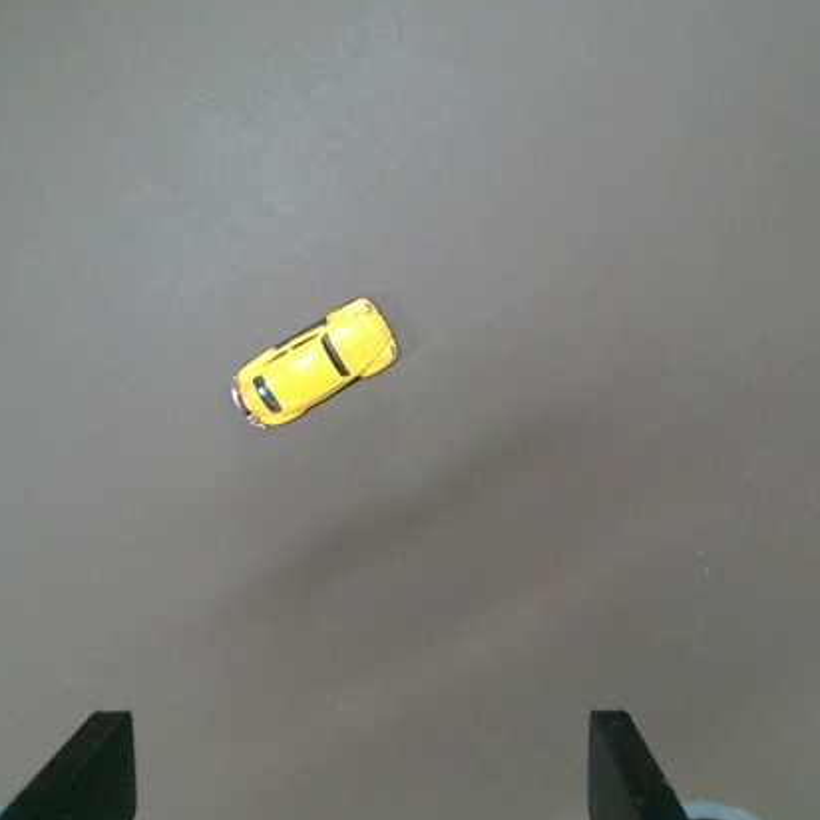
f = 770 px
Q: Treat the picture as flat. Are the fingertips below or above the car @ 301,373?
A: Below.
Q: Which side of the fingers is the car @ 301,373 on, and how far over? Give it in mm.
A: Left 60 mm.
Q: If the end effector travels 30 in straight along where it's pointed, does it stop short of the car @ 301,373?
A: No.
